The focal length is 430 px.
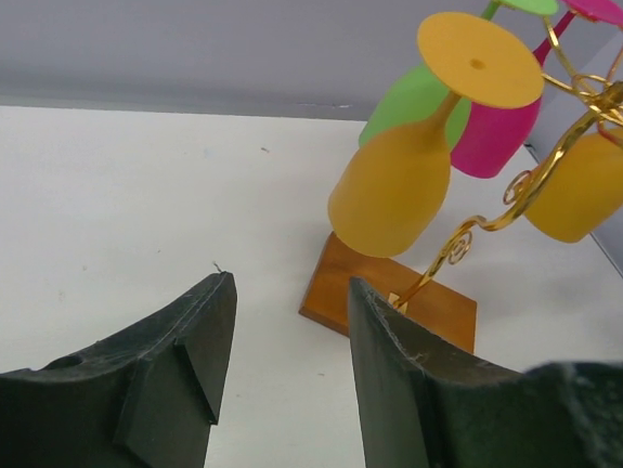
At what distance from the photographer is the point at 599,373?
0.110ft

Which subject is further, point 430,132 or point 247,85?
point 247,85

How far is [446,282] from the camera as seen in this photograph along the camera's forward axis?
0.579 meters

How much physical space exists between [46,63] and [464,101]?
0.505 m

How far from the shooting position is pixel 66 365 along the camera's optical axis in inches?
2.74

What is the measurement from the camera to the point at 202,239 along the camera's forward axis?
0.490 metres

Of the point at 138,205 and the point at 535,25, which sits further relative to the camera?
the point at 535,25

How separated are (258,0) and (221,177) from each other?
0.230 meters

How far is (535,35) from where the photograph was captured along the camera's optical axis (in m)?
0.724

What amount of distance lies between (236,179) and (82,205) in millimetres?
187

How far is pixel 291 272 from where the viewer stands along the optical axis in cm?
50.6

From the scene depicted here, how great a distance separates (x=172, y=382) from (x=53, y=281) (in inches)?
15.70

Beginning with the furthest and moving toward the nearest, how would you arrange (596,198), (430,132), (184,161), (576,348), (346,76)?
(346,76)
(576,348)
(184,161)
(596,198)
(430,132)

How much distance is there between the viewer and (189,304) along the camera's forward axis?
108 mm

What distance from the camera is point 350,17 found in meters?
0.597

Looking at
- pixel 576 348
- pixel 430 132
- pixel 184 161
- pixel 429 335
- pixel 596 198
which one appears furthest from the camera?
pixel 576 348

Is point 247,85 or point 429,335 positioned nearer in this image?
point 429,335

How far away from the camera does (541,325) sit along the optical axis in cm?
59.3

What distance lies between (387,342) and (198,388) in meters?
0.047

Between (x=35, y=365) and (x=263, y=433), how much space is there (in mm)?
213

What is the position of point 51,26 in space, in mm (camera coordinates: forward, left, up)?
(488, 306, 244)

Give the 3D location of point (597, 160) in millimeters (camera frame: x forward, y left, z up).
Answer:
(368, -247, 63)

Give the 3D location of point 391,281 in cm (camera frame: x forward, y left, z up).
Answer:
(52.5, -9.8, -5.8)
